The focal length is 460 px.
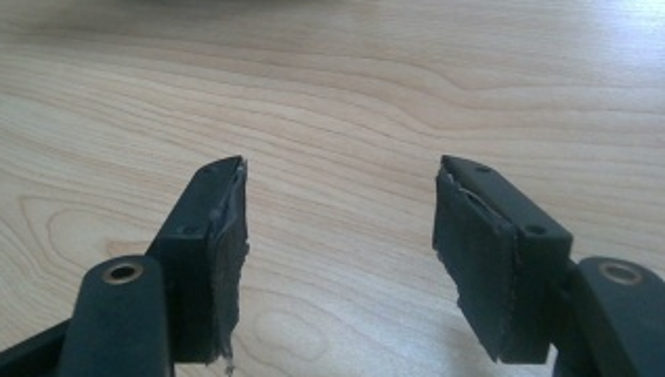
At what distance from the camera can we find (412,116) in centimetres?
19.0

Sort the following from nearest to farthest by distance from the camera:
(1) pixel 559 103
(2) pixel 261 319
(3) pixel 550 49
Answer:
(2) pixel 261 319
(1) pixel 559 103
(3) pixel 550 49

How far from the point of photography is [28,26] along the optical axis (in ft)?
1.18

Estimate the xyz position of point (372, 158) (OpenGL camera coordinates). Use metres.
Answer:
(0.015, 0.012, -0.180)

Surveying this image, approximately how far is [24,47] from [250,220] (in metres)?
0.29

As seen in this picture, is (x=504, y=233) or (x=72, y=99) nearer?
(x=504, y=233)

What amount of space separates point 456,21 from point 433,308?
15.0 cm

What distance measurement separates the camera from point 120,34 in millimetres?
307

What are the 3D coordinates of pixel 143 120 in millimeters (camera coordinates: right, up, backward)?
(-99, 36, -232)

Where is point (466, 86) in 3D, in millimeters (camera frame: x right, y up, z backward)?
(56, 43, -194)

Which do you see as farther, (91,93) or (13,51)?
(13,51)

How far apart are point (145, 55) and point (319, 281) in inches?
8.07

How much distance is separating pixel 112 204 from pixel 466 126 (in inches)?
6.06

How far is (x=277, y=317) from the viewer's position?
14.6 cm

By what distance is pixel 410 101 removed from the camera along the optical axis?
0.20 m

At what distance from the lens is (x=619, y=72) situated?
0.18 meters

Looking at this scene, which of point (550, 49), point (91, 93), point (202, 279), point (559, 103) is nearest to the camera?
point (202, 279)

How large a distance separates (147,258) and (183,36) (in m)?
0.25

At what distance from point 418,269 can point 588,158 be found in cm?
7.1

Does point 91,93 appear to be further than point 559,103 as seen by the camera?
Yes

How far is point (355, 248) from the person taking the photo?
0.16 metres

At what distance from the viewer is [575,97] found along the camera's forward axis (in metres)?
0.18

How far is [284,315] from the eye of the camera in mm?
146
